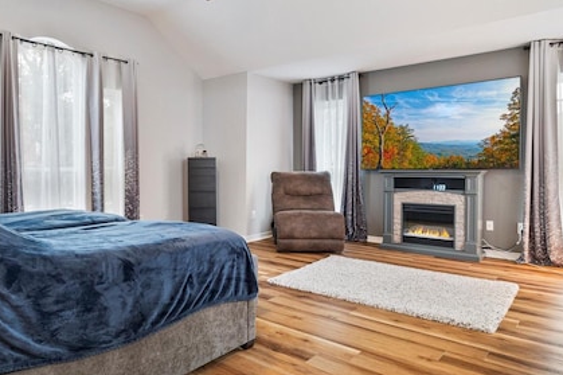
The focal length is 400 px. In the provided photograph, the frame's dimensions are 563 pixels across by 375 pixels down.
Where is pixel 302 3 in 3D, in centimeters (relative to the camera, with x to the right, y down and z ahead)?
(21, -192, 410)

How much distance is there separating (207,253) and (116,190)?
9.58 feet

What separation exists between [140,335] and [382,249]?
13.4 ft

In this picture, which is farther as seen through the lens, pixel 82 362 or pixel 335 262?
pixel 335 262

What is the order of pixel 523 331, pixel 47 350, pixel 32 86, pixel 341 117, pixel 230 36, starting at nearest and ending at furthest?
pixel 47 350
pixel 523 331
pixel 32 86
pixel 230 36
pixel 341 117

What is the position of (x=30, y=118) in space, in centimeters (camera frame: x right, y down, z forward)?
(-255, -69, 367)

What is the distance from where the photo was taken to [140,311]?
1.66 meters

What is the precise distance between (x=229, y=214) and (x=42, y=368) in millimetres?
4352

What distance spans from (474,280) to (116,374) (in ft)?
10.9

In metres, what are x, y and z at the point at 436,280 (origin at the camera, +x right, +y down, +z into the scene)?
(1.36, 0.83, 3.84)

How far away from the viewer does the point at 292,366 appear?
2.18 m

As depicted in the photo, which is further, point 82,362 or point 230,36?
point 230,36

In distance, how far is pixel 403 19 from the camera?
405cm

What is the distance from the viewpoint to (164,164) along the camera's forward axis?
5.17 metres

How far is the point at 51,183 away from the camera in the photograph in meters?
3.85

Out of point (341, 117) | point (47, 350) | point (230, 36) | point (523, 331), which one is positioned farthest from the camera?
point (341, 117)

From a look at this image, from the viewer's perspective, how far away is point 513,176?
16.3ft

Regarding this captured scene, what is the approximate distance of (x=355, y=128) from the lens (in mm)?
5697

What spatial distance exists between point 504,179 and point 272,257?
284cm

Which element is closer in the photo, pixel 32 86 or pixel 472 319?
pixel 472 319

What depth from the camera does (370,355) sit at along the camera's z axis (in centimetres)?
236

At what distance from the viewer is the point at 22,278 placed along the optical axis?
1.30 m

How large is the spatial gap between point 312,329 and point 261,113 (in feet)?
12.1
